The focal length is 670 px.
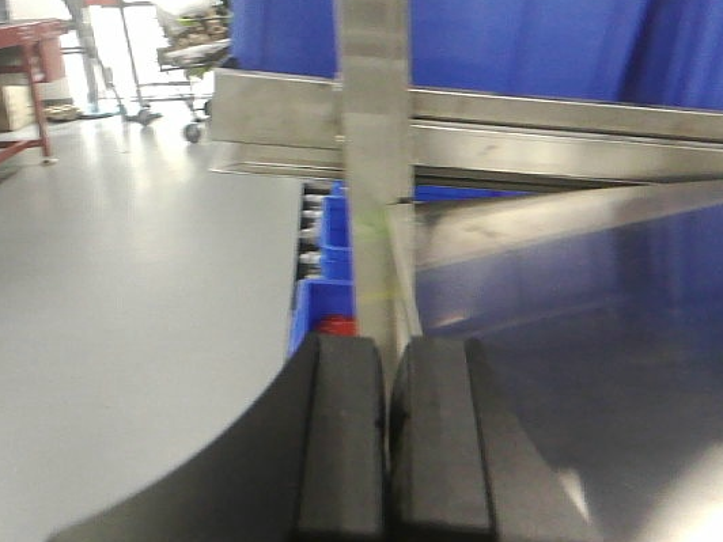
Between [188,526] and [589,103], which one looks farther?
[589,103]

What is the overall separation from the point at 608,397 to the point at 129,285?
1.905m

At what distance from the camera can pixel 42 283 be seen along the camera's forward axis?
2.098 m

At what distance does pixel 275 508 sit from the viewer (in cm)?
7.3

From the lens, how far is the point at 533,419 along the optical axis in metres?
0.337

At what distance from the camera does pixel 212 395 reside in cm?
154.3

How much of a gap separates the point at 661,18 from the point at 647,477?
61.1 centimetres

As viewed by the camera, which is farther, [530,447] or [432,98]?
[432,98]

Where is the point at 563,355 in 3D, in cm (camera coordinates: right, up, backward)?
(11.6, -4.8, -38.8)

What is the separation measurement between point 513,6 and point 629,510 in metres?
0.575

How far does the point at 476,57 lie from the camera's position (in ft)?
2.396

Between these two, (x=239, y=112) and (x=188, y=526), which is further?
(x=239, y=112)

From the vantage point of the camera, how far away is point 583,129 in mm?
690

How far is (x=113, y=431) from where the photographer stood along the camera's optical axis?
1.442 metres

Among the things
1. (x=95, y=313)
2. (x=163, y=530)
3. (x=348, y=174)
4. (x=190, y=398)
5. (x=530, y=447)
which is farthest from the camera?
(x=95, y=313)

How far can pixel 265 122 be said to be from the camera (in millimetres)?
653

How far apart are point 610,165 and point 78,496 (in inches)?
43.55

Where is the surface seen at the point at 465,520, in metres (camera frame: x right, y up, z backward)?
(0.011, -0.027, -0.074)

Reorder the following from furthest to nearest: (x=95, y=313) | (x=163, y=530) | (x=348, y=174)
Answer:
(x=95, y=313), (x=348, y=174), (x=163, y=530)

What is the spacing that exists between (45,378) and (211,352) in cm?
38.2

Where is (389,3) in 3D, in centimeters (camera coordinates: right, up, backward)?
(2.4, 22.9, -56.5)

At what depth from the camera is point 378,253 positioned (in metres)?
0.660

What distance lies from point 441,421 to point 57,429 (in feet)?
5.046
